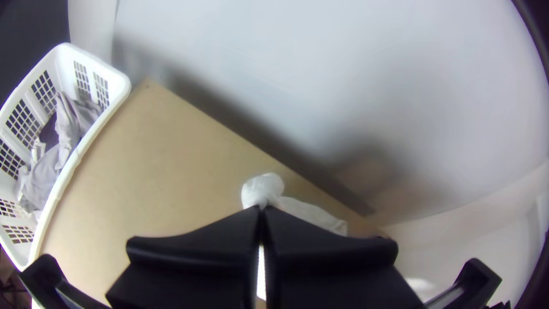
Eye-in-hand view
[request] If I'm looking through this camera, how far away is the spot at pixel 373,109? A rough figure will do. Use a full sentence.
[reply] From the lens, the spot at pixel 373,109 is about 50 cm away.
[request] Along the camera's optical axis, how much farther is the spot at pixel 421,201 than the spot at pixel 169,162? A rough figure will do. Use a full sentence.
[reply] Taking the spot at pixel 169,162 as the reference, the spot at pixel 421,201 is farther away by 35 cm.
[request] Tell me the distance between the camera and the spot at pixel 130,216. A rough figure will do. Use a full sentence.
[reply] The z-distance from the camera to the spot at pixel 130,216 is 32 cm.
